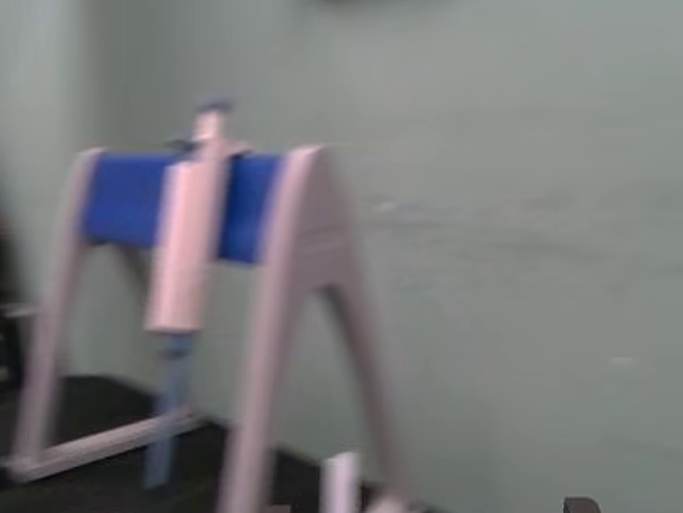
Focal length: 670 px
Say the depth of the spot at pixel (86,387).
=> 803 millimetres
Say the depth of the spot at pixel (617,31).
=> 613 millimetres
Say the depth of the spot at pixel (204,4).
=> 1045 millimetres
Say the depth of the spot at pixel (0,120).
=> 1669 millimetres
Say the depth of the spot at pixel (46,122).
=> 1496 millimetres
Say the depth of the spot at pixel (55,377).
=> 577 millimetres
